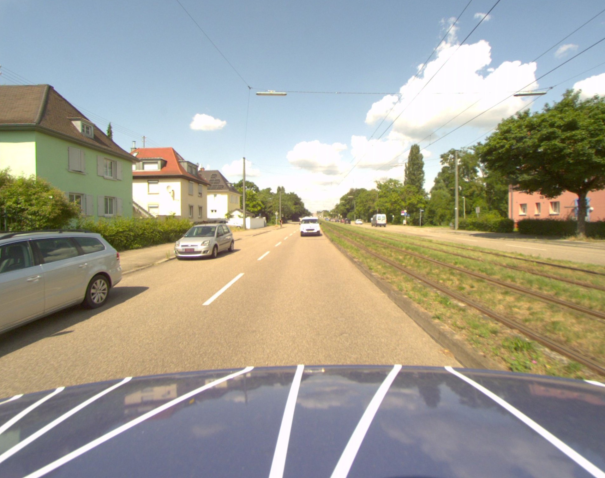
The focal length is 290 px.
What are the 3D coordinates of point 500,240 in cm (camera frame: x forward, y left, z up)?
(2216, -1520, -9)

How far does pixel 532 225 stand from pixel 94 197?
1409 inches

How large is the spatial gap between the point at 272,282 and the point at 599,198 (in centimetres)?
3364

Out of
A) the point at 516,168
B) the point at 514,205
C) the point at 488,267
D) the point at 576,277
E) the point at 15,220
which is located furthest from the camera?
the point at 514,205

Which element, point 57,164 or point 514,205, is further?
point 514,205

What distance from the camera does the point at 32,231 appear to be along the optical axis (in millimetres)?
10485

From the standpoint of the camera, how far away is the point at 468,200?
55.9 metres

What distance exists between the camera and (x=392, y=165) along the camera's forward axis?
3908 cm

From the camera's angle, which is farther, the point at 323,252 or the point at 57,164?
the point at 57,164

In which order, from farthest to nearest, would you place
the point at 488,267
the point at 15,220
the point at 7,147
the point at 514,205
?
the point at 514,205, the point at 7,147, the point at 15,220, the point at 488,267

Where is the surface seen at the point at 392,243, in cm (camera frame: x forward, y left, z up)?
(1656, -517, -21)

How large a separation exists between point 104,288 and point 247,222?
140 ft

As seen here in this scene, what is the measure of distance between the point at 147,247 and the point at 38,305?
13.7m

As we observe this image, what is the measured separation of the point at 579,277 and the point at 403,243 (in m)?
8.77

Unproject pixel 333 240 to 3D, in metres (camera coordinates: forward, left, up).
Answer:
(18.42, -1.99, -0.07)

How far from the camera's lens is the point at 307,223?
28534mm

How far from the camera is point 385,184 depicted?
76168 millimetres

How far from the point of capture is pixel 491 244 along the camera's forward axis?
18245 mm

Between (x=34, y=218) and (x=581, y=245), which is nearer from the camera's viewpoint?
(x=34, y=218)

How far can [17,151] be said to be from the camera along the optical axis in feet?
52.1

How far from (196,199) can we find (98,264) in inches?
1397

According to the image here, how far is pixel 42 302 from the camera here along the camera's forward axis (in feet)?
14.2

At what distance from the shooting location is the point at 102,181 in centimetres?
2128
